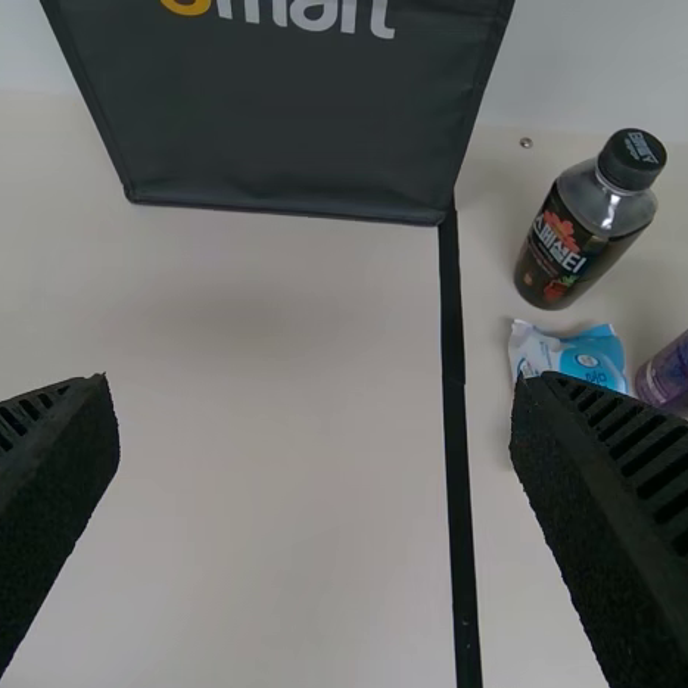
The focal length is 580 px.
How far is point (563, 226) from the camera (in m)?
0.42
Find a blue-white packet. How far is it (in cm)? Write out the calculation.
Location: (588, 354)
Edges: (508, 353), (623, 359)
Apparent span = √((623 − 508)² + (359 − 353)²) = 115 px
Actual span ≈ 8.6 cm
Depth = focal length × actual span ÷ apparent span = 580 × 8.6 ÷ 115 = 43.4 cm
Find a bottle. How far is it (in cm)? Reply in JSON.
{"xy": [598, 206], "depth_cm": 40.1}
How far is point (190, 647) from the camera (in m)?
0.38
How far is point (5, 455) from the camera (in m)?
0.09
